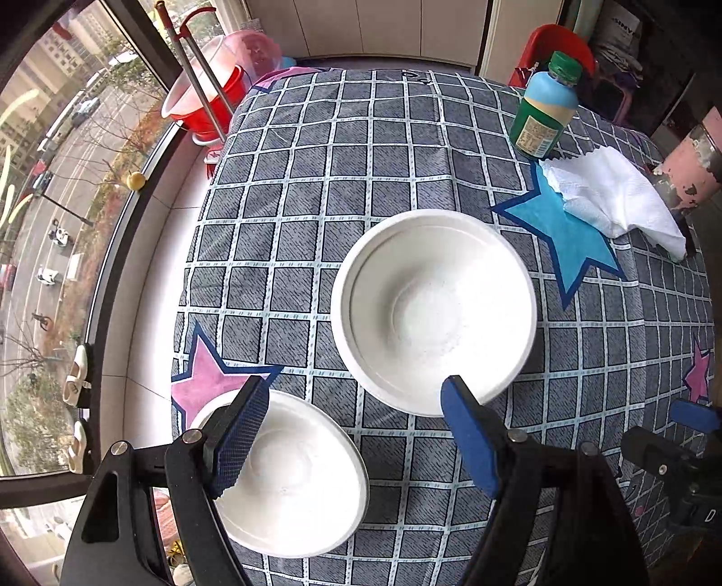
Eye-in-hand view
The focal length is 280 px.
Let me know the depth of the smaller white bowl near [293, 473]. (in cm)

That's 18.7 centimeters.

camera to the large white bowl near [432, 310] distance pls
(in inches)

Looks like 8.4 inches.

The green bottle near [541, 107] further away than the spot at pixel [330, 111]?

No

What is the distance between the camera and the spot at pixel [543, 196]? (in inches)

It's roughly 9.1 inches from the lens.

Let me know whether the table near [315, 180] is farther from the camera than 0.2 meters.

Yes

